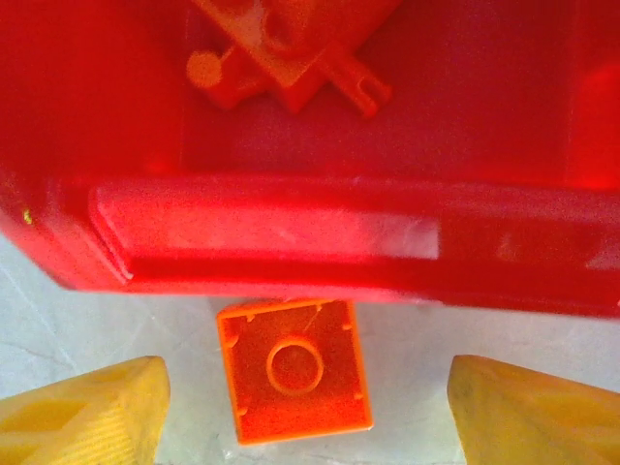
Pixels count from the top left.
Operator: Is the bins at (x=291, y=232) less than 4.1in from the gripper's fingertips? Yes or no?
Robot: Yes.
